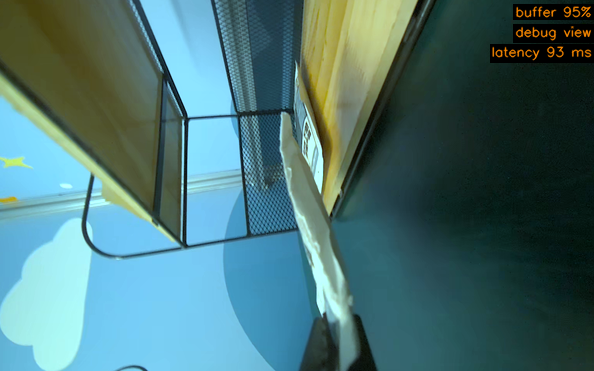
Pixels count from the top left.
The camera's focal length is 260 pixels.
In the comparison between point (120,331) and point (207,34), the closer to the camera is point (207,34).
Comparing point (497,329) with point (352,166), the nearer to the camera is point (497,329).
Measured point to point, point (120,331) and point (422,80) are 792mm apart.
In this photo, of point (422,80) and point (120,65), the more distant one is point (120,65).
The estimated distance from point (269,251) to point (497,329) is 676mm.
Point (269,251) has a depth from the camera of 736mm.
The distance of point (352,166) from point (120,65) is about 186mm.
